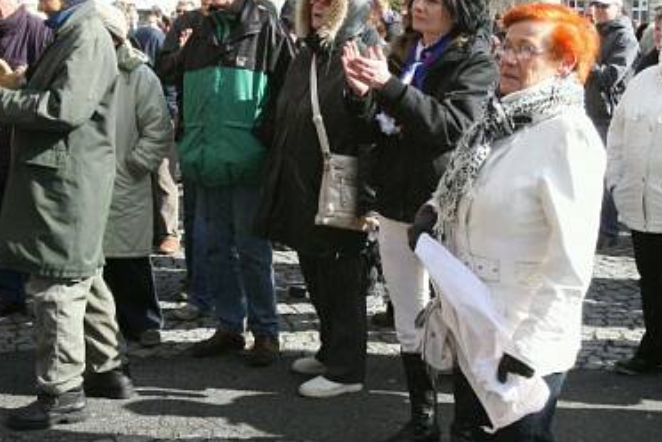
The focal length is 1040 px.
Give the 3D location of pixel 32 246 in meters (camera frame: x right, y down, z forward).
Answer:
(-1.38, 0.12, 4.99)

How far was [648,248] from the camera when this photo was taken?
5.46m

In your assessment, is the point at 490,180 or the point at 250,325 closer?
the point at 490,180

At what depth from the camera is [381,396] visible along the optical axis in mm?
5397

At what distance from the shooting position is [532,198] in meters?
2.99

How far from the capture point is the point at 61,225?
498cm

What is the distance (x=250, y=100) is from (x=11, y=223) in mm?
1458

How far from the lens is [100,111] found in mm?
5106

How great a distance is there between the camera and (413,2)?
4.41 m

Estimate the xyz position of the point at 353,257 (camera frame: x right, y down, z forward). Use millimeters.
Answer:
(115, 184, 5236)

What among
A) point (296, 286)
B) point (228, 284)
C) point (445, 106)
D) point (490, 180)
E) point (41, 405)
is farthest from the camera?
point (296, 286)

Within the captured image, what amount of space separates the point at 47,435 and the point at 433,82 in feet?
8.08

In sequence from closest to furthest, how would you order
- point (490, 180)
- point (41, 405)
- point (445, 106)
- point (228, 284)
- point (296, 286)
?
point (490, 180) → point (445, 106) → point (41, 405) → point (228, 284) → point (296, 286)

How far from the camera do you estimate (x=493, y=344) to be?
2.99 m

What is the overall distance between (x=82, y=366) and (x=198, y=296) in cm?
179

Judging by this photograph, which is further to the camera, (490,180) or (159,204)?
(159,204)

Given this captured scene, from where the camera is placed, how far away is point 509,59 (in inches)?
123

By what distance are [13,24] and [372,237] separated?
292 centimetres

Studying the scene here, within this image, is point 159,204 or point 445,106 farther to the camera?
point 159,204

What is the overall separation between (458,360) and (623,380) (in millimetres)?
2581

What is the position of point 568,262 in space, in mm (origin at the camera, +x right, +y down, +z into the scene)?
(681, 120, 2941)

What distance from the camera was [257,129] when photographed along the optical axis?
582 cm

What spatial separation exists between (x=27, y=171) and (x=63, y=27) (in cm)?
69
